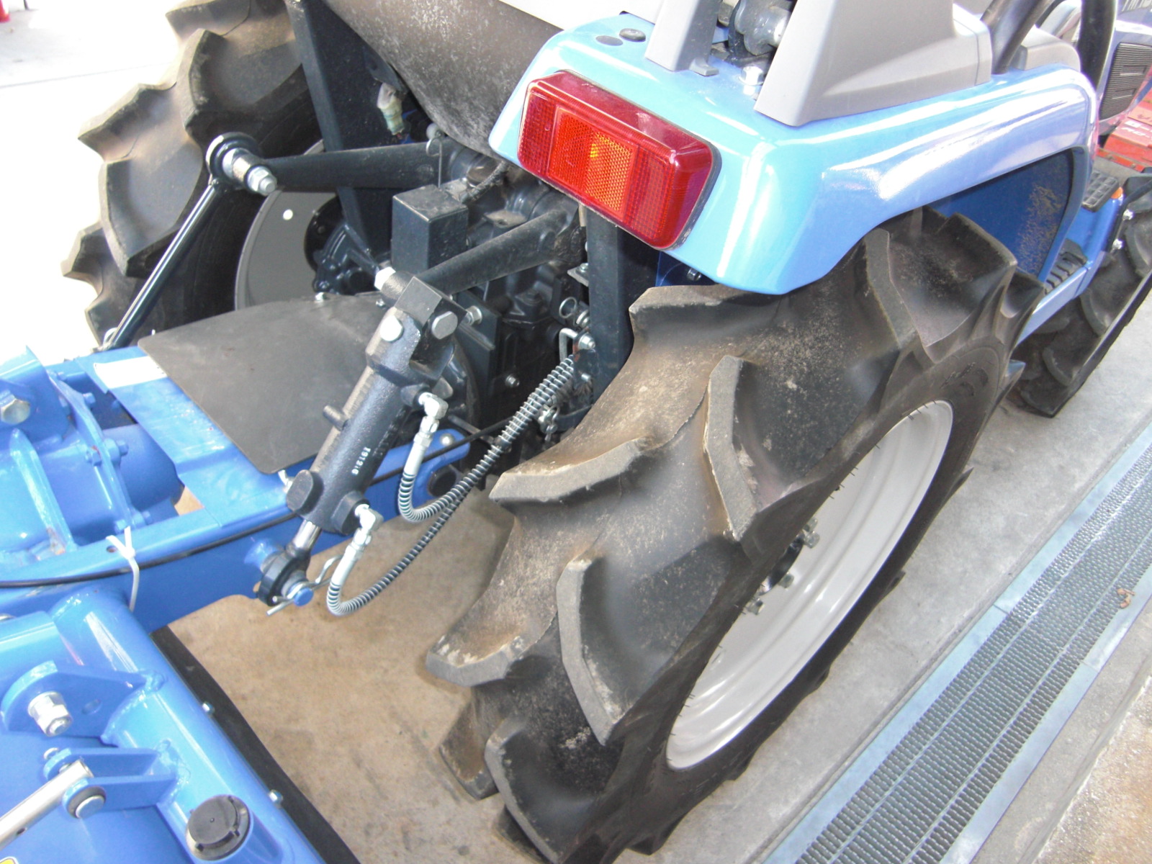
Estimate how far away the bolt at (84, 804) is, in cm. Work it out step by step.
Edge pixels: (69, 813), (104, 792)
True size ≈ 2.7 cm
Apparent size = sqrt((104 - 69)^2 + (813 - 792)^2) = 41 px
Focal length ≈ 930 px
Distance = focal length * true size / apparent size = 930 * 2.7 / 41 = 61.2 cm
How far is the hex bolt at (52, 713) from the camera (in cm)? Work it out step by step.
Edge pixels: (36, 695), (65, 731)
True size ≈ 3.2 cm
Apparent size = sqrt((65 - 36)^2 + (731 - 695)^2) = 46 px
Distance = focal length * true size / apparent size = 930 * 3.2 / 46 = 64.7 cm
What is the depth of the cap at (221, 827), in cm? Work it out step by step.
Edge pixels: (218, 795), (217, 860)
True size ≈ 4.4 cm
Apparent size = sqrt((218 - 217)^2 + (860 - 795)^2) = 65 px
Distance = focal length * true size / apparent size = 930 * 4.4 / 65 = 63.0 cm
